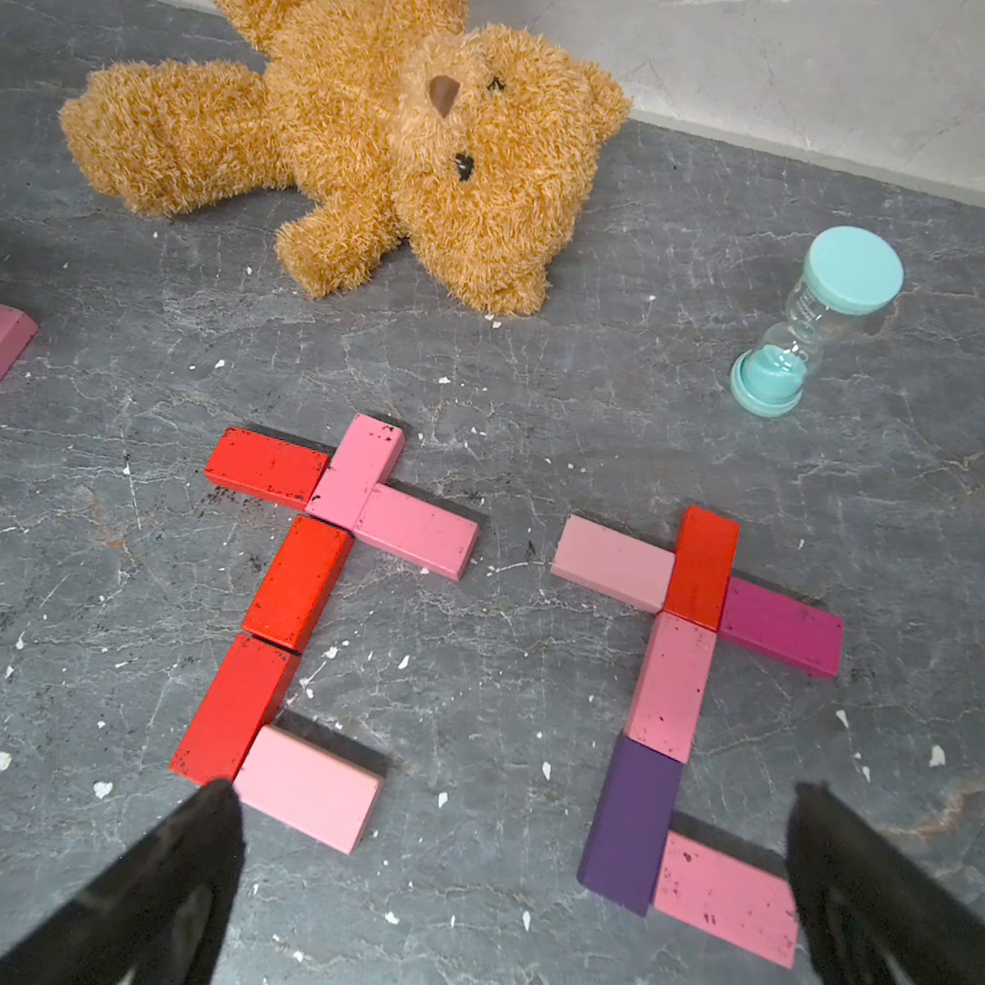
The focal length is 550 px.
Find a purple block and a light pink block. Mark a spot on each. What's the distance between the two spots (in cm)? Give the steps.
Purple block: at (620, 867), depth ≈ 23.8 cm
Light pink block: at (297, 781), depth ≈ 24.6 cm
Offset in the image plane ≈ 14.6 cm
Depth offset = 24.6 − 23.8 = 0.8 cm
Distance = √(offset in the image plane² + depth offset²) = √(14.6² + 0.8²) = 14.6 cm
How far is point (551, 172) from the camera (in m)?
0.300
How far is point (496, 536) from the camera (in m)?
0.306
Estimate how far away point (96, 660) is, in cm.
27.4
